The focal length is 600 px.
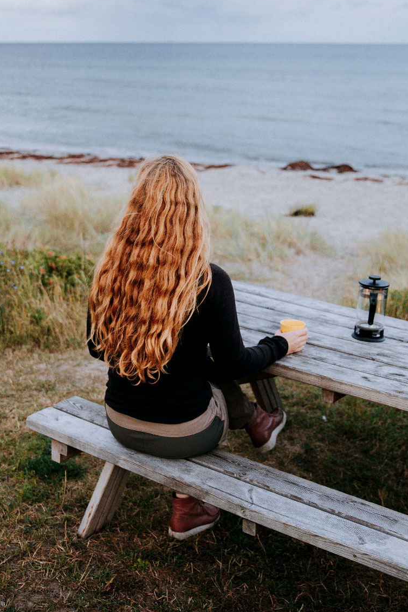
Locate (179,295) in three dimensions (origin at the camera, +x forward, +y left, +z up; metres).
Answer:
(2.26, 0.09, 0.04)

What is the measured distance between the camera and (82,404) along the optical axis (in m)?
3.03

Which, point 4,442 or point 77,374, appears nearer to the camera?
point 4,442

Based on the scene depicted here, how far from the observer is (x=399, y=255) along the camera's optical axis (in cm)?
756

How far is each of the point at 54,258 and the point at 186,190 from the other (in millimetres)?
3848

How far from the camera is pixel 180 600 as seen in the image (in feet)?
8.53

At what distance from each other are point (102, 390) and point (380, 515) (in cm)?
242

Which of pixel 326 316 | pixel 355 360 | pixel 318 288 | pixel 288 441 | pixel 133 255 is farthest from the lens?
pixel 318 288

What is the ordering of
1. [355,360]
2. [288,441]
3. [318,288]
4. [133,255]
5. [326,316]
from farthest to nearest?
[318,288] → [288,441] → [326,316] → [355,360] → [133,255]

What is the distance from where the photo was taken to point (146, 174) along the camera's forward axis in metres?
2.29

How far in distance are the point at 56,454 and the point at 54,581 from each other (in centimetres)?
54

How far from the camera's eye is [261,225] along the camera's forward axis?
28.4ft

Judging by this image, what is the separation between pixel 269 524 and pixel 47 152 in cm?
1980

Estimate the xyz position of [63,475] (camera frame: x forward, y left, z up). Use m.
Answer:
(3.34, 0.78, -0.93)

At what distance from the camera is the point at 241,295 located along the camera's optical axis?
3.52 meters

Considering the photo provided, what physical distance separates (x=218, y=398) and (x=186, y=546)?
28.6 inches

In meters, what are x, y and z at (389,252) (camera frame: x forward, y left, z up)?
(7.63, -2.31, 0.68)

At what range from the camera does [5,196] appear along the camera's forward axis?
10.8 m

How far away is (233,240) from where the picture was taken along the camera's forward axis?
803cm

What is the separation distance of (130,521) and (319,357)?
49.8 inches

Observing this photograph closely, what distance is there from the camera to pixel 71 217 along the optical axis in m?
8.35

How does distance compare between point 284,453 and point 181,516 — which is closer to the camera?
point 181,516
